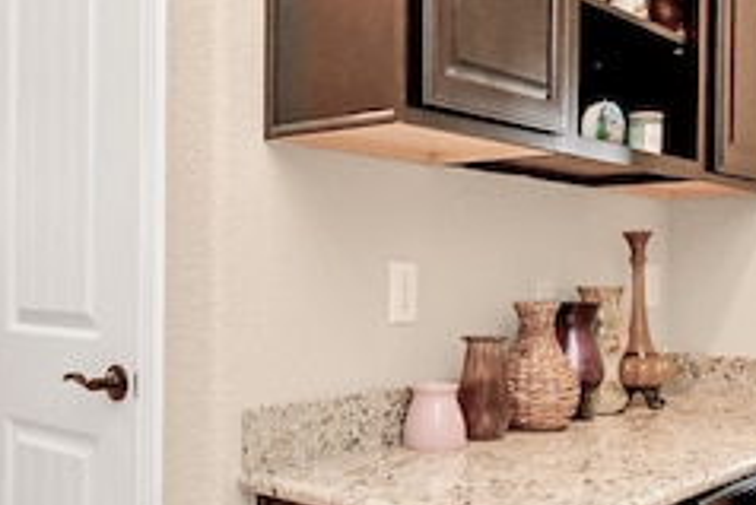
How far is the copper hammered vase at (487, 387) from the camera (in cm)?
204.1
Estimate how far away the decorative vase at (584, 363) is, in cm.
240.6
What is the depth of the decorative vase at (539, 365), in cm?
220.1
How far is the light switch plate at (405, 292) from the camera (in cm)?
204.0
